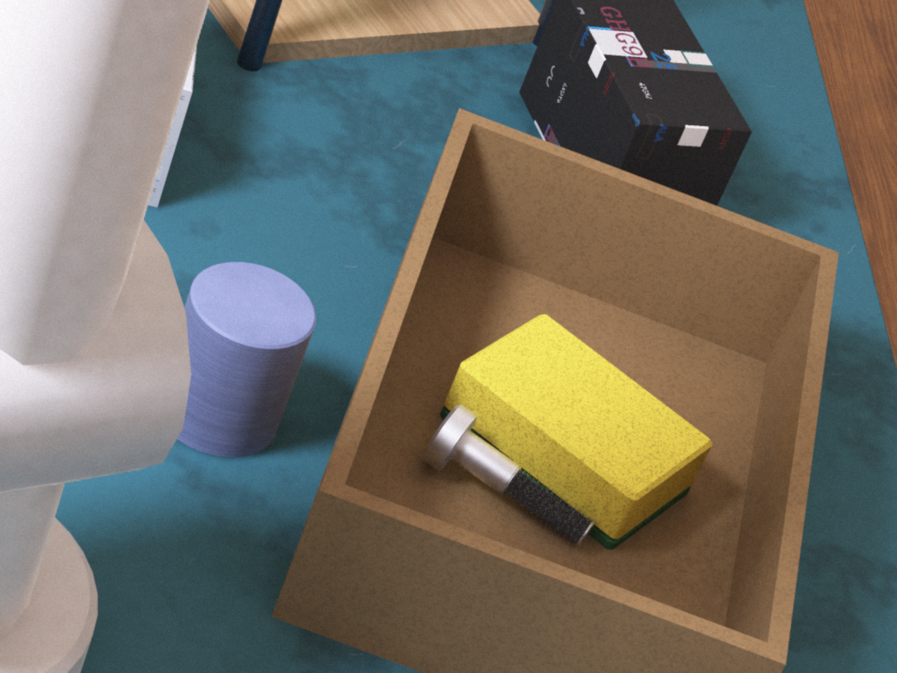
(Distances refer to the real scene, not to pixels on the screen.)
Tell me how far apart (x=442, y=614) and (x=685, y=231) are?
0.299 metres

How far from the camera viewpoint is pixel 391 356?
4.074 feet

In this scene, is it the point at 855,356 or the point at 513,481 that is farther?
the point at 855,356

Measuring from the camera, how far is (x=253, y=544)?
1122 mm

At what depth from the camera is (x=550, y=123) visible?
55.79 inches

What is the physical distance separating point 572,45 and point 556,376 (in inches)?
9.97

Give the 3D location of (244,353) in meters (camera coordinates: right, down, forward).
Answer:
(-0.087, 0.007, 1.118)

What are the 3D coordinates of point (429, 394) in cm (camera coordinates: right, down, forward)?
(-0.9, 2.7, 122.9)

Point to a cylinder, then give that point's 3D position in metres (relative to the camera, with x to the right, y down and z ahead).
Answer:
[242, 356], at (-0.088, 0.008, 1.119)

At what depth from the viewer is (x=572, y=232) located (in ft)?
4.283

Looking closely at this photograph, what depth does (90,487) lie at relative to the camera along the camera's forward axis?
111.8cm

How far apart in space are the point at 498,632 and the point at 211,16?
18.73 inches

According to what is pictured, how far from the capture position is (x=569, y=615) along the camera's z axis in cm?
106.1

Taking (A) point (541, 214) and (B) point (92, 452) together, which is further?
(A) point (541, 214)

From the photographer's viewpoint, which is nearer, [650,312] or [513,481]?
[513,481]

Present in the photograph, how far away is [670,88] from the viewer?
1.361 meters

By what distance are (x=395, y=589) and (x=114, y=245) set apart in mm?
254

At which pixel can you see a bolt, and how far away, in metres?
(500,472), 1.174 metres

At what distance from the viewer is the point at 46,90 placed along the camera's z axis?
0.818m
